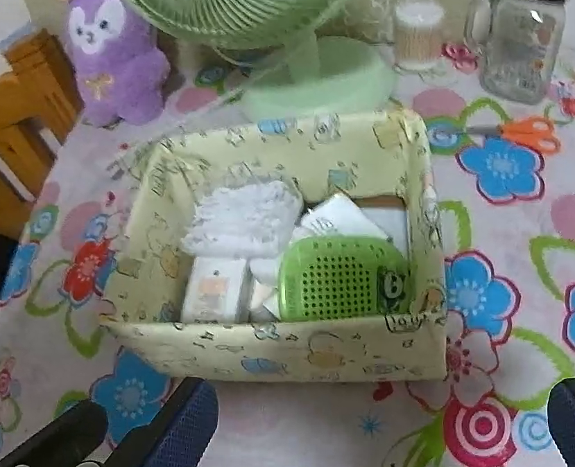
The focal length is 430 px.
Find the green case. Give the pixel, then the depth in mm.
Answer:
[342, 278], 272 mm

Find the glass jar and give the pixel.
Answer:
[524,46]

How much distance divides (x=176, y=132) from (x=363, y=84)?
219 millimetres

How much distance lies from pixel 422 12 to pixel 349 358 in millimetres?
387

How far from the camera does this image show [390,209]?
0.340 meters

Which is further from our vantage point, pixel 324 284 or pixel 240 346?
pixel 324 284

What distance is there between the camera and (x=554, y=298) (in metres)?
0.272

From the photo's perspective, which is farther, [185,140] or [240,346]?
[185,140]

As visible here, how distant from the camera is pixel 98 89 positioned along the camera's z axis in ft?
1.548

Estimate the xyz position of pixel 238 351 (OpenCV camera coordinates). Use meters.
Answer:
(-0.028, 0.063, 0.224)

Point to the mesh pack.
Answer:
(243, 213)

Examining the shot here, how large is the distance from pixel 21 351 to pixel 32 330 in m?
0.025

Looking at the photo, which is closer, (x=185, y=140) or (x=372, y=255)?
(x=372, y=255)

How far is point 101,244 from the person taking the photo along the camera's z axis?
1.346ft

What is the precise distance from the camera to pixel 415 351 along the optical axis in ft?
0.679

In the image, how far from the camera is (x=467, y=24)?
0.471m

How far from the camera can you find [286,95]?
1.449 feet

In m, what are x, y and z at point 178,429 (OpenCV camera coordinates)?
(-0.028, 0.045, 0.091)

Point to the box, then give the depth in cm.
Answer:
[281, 350], 21.9 cm

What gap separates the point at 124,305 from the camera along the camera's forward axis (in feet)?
0.830

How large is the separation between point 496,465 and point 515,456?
14 mm

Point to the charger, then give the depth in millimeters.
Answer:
(211,289), 300 millimeters
